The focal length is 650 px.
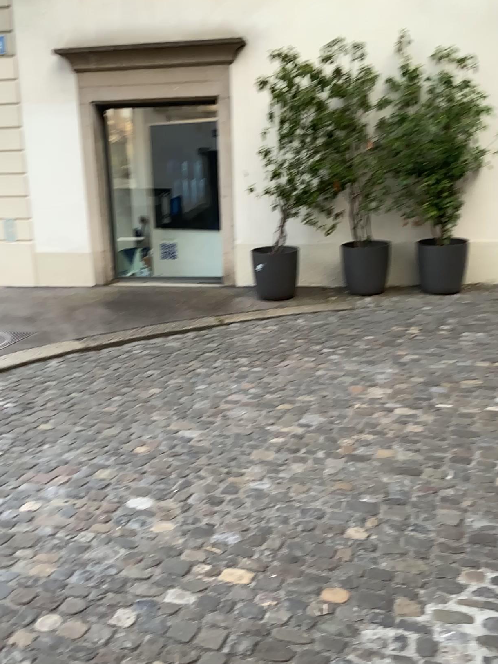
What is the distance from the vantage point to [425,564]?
2.45 meters

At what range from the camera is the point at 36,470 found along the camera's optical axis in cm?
348

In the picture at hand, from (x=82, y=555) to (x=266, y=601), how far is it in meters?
0.82

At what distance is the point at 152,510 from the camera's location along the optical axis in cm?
298

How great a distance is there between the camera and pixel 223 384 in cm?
461

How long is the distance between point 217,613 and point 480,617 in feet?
2.89

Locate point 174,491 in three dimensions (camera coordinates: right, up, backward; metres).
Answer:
(-0.36, -0.77, -3.14)

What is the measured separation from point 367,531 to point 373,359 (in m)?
2.38

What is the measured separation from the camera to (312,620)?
86.3 inches

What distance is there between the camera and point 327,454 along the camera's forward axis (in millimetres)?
3421

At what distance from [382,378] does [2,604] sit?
2.90 meters

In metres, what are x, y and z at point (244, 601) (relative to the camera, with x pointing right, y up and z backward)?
(-0.02, -0.95, -2.31)

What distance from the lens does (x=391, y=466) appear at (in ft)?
10.6

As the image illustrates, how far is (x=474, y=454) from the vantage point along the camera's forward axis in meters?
3.31

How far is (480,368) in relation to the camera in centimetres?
462

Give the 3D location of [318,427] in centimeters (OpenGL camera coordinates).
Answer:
(40, -55, -378)

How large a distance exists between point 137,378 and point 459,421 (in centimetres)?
233
